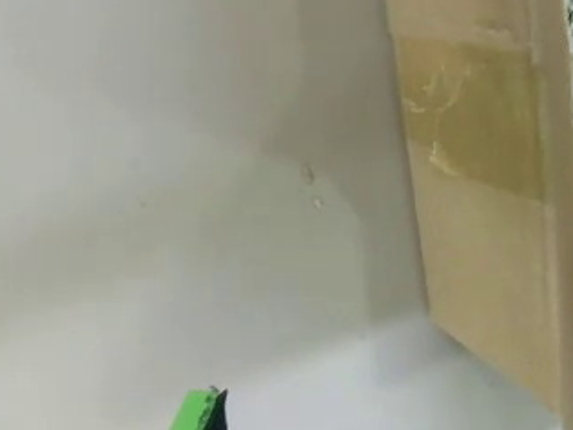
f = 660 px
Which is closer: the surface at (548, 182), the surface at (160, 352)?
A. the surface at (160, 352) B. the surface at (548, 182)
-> B
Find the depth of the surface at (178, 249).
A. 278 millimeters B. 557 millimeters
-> A
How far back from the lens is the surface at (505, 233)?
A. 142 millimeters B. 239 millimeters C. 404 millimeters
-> B
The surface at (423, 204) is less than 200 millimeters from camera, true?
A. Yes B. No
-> B
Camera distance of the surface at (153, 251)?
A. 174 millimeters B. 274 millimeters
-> B
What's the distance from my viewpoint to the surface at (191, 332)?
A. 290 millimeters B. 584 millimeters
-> A
